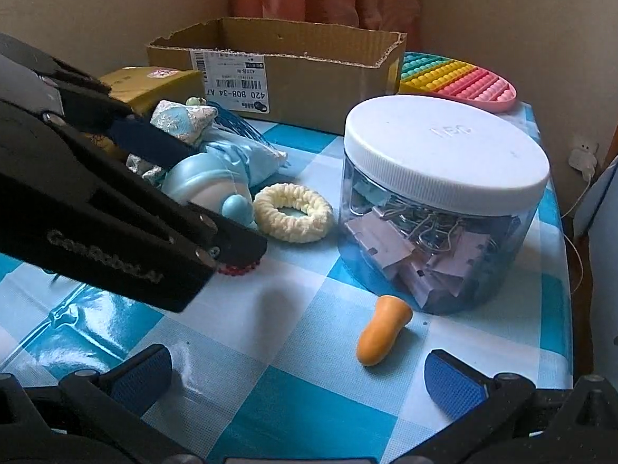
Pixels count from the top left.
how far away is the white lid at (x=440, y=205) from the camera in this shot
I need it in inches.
5.4 in
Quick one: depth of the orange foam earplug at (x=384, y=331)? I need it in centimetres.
15.1 cm
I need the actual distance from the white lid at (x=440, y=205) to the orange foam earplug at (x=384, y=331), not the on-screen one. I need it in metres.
0.054 m
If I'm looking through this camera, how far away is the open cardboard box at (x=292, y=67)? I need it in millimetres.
279 mm
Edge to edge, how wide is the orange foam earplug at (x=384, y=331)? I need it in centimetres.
1.4 cm
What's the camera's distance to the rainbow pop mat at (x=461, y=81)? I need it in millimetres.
417 mm
